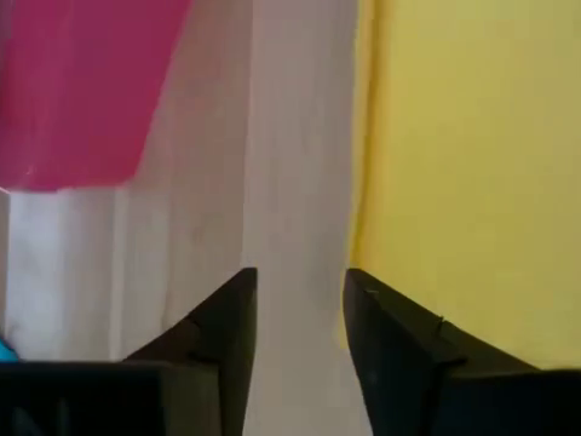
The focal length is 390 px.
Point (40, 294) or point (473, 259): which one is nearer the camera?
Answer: point (473, 259)
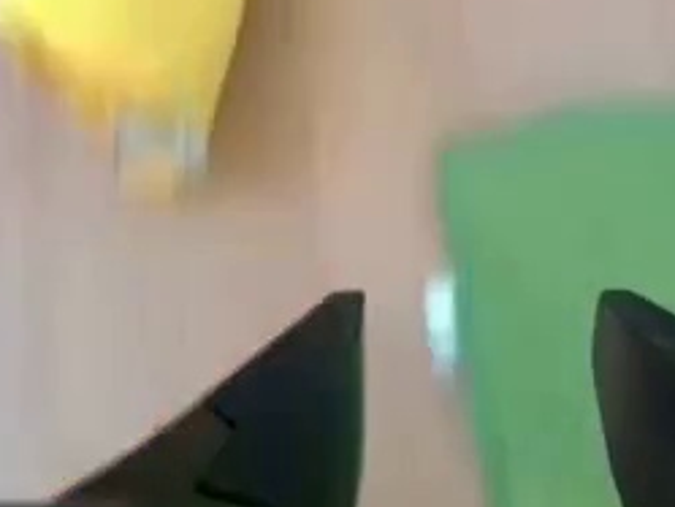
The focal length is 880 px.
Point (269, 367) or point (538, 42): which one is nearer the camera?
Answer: point (269, 367)
